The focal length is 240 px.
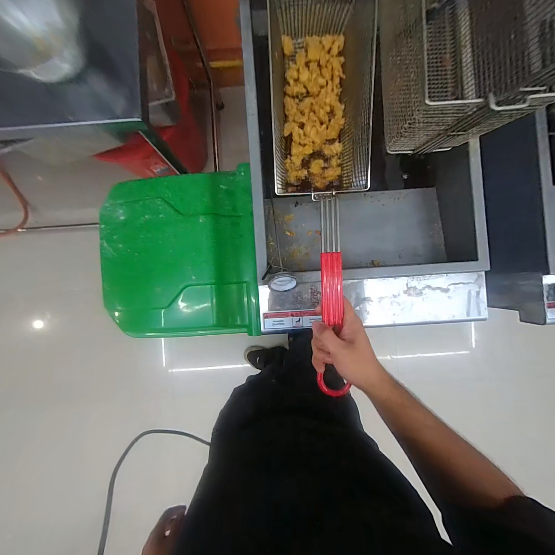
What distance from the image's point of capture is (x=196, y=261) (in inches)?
20.65

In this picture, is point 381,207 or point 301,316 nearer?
point 301,316

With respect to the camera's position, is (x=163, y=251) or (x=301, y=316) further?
(x=163, y=251)

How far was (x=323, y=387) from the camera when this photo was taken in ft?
1.135

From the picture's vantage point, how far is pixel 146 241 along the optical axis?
53.8 centimetres

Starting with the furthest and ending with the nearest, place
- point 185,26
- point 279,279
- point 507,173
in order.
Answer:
point 185,26
point 507,173
point 279,279

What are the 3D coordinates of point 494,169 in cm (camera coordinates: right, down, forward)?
(42.1, -20.9, 46.4)

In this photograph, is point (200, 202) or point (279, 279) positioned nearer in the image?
point (279, 279)

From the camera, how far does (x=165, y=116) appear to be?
815 mm

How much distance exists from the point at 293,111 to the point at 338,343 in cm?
47.3

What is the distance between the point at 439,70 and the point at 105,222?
0.709 m

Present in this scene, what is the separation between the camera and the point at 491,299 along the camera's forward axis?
499 millimetres

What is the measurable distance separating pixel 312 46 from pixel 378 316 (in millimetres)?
529

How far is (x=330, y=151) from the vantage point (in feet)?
1.688

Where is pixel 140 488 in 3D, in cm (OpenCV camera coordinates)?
(-31.3, 48.2, 54.9)

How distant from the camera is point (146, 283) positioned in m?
0.535

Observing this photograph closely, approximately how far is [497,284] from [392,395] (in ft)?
1.219

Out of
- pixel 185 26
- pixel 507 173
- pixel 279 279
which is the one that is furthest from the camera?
pixel 185 26

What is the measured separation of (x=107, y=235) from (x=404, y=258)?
2.127 ft

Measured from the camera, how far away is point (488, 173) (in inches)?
18.69

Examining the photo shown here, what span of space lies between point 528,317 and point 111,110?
0.938 metres

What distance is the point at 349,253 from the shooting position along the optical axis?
0.483 m

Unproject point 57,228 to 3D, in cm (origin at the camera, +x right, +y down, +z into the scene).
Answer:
(-120.9, -27.1, 131.9)
